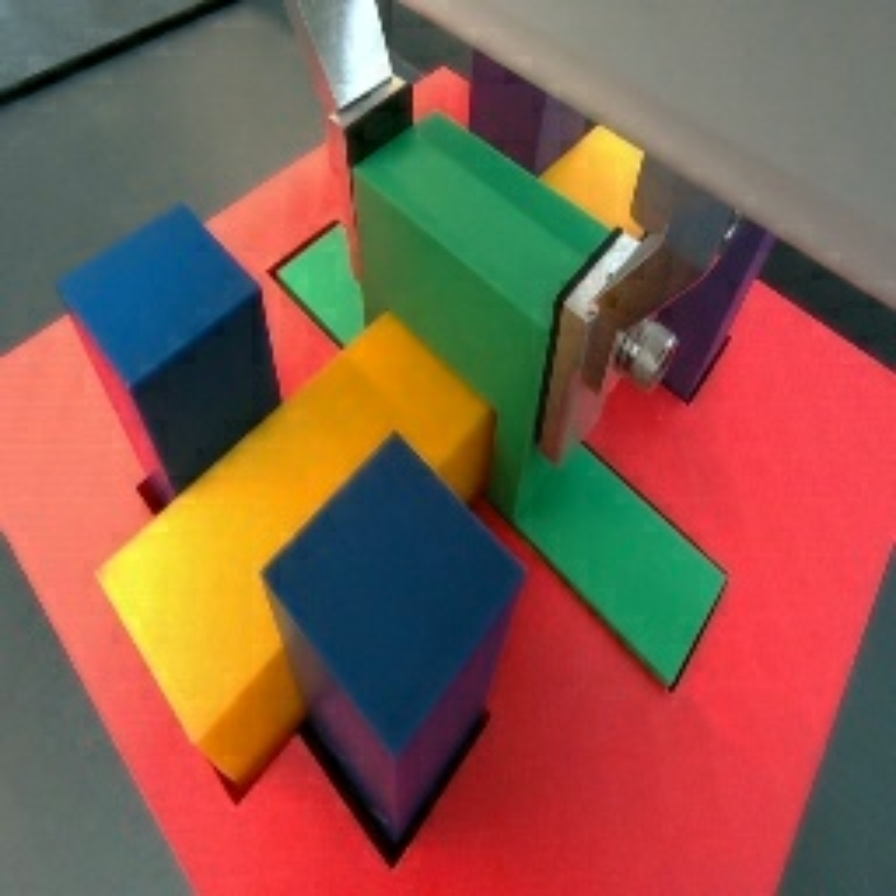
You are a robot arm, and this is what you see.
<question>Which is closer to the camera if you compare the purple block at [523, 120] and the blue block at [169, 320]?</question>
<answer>The blue block is closer to the camera.</answer>
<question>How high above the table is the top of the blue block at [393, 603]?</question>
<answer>Its top is 10.9 cm up.</answer>
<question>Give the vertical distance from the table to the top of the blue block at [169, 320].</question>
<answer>Its top is 10.9 cm up.</answer>
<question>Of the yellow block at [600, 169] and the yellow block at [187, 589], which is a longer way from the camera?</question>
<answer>The yellow block at [600, 169] lies farther out.</answer>
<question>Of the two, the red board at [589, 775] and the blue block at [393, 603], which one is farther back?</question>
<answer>It would be the red board.</answer>
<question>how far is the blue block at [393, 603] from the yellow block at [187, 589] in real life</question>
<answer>Straight line: 5.3 cm.</answer>
